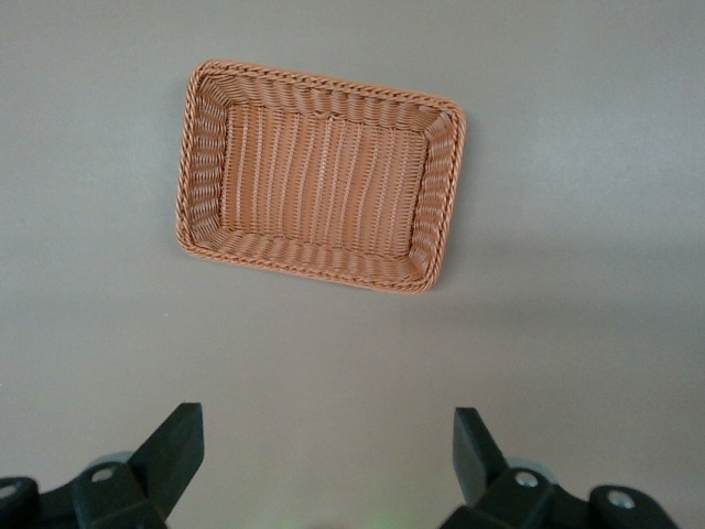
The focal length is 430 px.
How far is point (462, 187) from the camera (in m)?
0.589
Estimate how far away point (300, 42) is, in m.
0.563
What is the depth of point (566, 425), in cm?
64.5
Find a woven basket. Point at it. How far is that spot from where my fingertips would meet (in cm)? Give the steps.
Where the fingertips would meet: at (329, 430), depth ≈ 16.4 cm
Woven basket: at (320, 176), depth ≈ 58.8 cm
Forward = object depth - fingertip depth = 58.8 - 16.4 = 42.4 cm
Right of the fingertips ≈ -3.9 cm
Down from the fingertips ≈ -18.9 cm
Straight-line distance = sqrt(forward^2 + right^2 + down^2) = sqrt(42.4^2 + (-3.9)^2 + (-18.9)^2) = 46.6 cm
